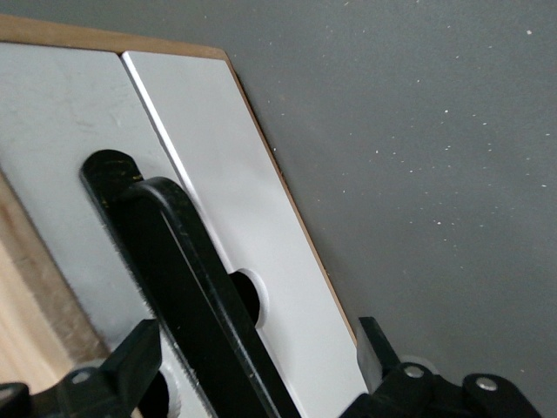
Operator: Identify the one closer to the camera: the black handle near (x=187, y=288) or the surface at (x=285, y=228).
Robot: The black handle near (x=187, y=288)
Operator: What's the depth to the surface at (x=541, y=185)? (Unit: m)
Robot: 0.222 m
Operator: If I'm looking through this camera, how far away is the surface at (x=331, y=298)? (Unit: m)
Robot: 0.295 m
